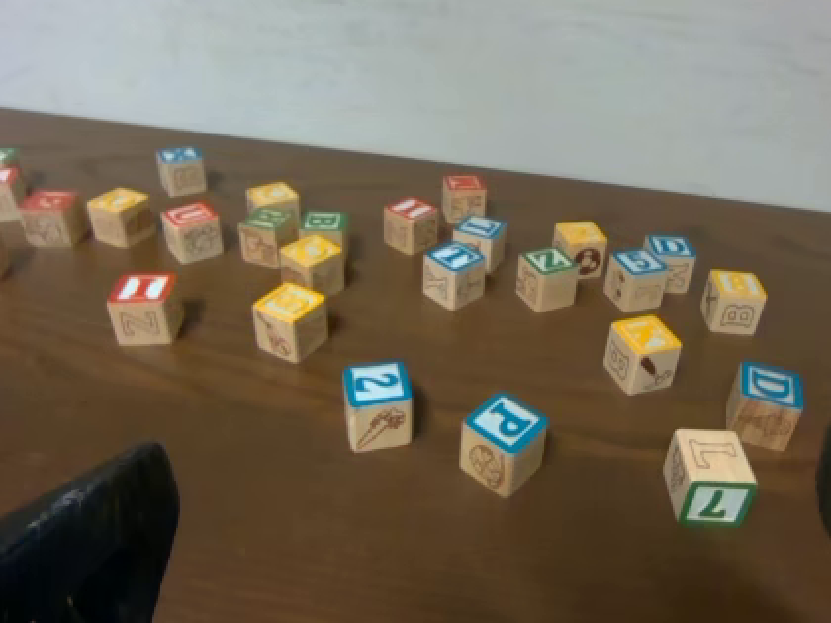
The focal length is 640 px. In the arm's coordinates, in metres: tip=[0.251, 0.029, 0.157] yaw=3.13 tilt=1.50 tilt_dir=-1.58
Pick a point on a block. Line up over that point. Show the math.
Block: pixel (505, 428)
Where the gripper would land: below the image
Error right in the image: about 0.011 m
Error up in the image: about 0.154 m
Image right, in the arm's axes = (cos(yaw), sin(yaw)) = (cos(3.13), sin(3.13)) = (-1.000, 0.012)
Image up, in the arm's axes = (-sin(yaw), cos(yaw)) = (-0.012, -1.000)
Move = error right * image right + error up * image up = 0.011 * (-1.000, 0.012) + 0.154 * (-0.012, -1.000) = (-0.013, -0.154) m
Goal = tip + move = (0.251, 0.029) + (-0.013, -0.154) = (0.238, -0.125) m
Distance to move = sqrt((-0.013)^2 + (-0.154)^2) = 0.155 m
Lined up already (within 0.02 m)? 0.155 >= 0.02, so no
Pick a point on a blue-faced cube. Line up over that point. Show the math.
Blue-faced cube: pixel (638, 273)
Where the gripper would land: below the image
Error right in the image: about 0.100 m
Error up in the image: about 0.300 m
Image right, in the arm's axes = (cos(yaw), sin(yaw)) = (cos(3.13), sin(3.13)) = (-1.000, 0.012)
Image up, in the arm's axes = (-sin(yaw), cos(yaw)) = (-0.012, -1.000)
Move = error right * image right + error up * image up = 0.100 * (-1.000, 0.012) + 0.300 * (-0.012, -1.000) = (-0.104, -0.299) m
Goal = tip + move = (0.251, 0.029) + (-0.104, -0.299) = (0.147, -0.270) m
Distance to move = sqrt((-0.104)^2 + (-0.299)^2) = 0.317 m
Lined up already (within 0.02 m)? 0.317 >= 0.02, so no
